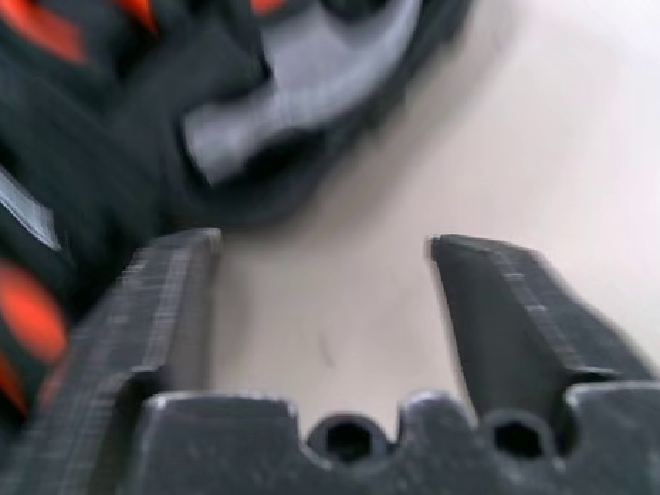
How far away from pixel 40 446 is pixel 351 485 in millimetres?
37

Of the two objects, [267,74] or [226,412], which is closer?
[226,412]

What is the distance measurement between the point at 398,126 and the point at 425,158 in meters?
0.016

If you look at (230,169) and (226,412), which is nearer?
(226,412)

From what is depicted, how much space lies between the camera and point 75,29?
0.667 ft

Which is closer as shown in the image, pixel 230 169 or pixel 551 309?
pixel 551 309

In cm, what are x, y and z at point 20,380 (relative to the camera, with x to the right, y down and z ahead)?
(-8.6, 3.7, 15.3)

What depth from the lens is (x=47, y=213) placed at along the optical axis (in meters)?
0.177

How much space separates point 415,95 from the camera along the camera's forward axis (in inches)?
8.08

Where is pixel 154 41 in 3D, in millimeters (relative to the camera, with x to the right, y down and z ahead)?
(-63, -75, 199)

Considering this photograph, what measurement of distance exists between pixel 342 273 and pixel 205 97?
74mm

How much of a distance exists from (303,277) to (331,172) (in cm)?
3.9

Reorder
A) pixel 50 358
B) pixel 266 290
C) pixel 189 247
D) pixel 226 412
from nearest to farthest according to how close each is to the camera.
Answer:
pixel 226 412 < pixel 189 247 < pixel 50 358 < pixel 266 290

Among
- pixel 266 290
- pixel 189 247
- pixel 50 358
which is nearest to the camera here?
pixel 189 247

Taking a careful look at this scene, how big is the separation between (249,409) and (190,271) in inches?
1.05

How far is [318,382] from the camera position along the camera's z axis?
0.540ft

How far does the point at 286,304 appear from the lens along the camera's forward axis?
177 mm

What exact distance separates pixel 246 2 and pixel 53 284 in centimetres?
11.5

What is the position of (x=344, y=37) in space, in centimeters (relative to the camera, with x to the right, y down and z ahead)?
(0.5, -7.0, 18.7)

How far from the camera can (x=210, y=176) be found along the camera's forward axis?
17.4cm

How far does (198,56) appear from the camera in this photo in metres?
0.193

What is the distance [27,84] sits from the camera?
0.639 feet

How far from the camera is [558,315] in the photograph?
0.073 meters
